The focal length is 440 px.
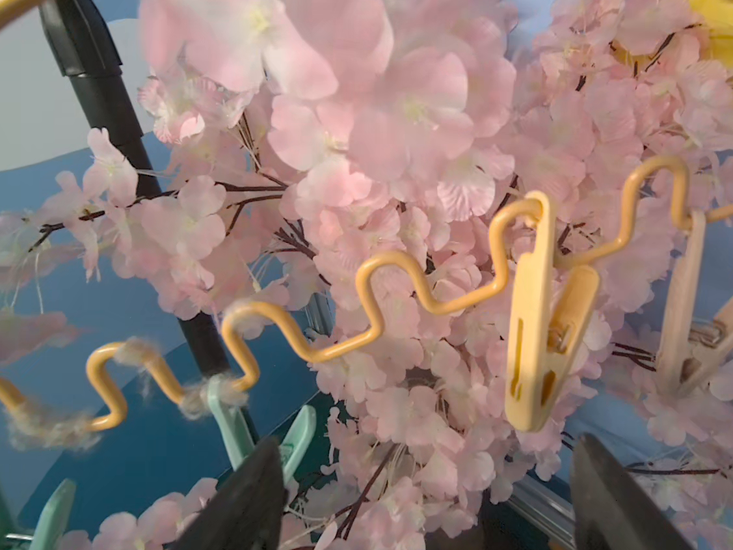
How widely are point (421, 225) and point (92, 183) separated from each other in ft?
0.620

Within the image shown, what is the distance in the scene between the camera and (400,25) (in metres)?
0.106

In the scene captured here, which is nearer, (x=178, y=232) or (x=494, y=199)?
(x=494, y=199)

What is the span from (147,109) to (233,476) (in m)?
0.280

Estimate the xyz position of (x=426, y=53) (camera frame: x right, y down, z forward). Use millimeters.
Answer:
(16, -55, 108)

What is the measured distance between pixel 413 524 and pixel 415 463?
32mm

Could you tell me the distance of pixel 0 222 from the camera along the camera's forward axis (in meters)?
0.269

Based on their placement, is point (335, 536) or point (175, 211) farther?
point (335, 536)

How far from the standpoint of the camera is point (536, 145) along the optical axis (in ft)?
0.738

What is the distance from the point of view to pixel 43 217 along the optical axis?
0.875 feet

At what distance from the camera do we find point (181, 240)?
0.251 m

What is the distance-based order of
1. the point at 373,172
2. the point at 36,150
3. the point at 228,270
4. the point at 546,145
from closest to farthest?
the point at 373,172 < the point at 546,145 < the point at 228,270 < the point at 36,150

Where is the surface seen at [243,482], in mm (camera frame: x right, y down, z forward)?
(-23, 37, 94)

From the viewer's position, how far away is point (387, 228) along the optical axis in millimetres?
253

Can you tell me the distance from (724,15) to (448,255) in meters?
0.215

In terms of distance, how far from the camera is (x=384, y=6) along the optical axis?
3.96 inches

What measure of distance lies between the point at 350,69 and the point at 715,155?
0.221 metres

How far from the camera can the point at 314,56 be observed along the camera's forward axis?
9.8cm

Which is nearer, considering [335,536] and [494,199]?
[494,199]

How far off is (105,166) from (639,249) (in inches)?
11.54

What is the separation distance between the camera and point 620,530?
0.078 meters

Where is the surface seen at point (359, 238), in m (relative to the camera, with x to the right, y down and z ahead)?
(-0.002, -0.022, 0.257)

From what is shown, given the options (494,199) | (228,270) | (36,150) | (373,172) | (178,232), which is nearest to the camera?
(373,172)
